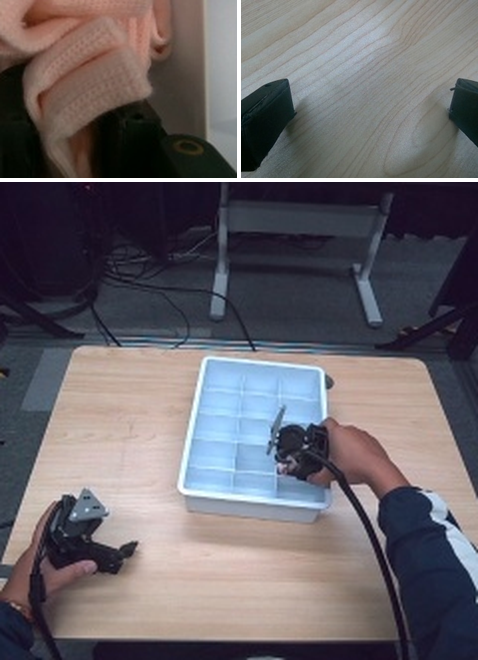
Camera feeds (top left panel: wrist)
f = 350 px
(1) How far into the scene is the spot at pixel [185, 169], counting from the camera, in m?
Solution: 0.068
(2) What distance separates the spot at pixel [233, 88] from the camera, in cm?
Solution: 16.3
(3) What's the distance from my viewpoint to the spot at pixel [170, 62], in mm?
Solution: 83
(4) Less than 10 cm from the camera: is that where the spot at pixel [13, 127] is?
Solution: Yep.
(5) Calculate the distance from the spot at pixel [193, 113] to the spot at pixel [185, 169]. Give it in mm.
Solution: 24
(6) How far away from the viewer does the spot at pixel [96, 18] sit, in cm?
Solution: 6.4
